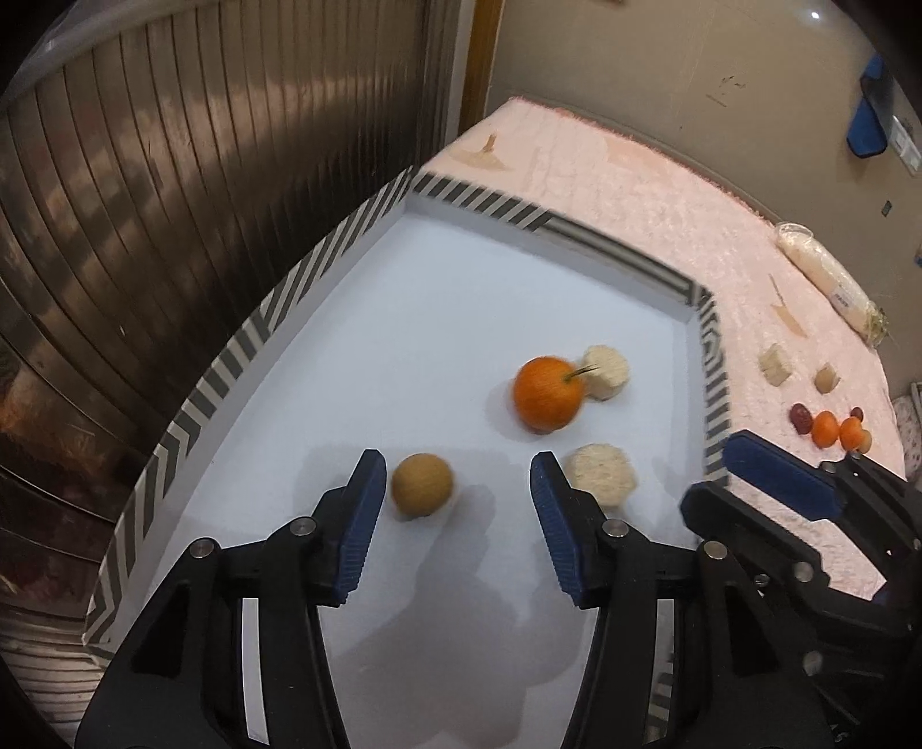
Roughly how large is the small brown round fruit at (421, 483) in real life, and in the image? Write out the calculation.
True size ≈ 2.5 cm
Edges: (394, 503), (448, 465)
Size in the image = √((448 − 394)² + (503 − 465)²) = 66 px
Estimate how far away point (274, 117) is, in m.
0.234
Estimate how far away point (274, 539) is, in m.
0.069
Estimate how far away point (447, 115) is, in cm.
56.6
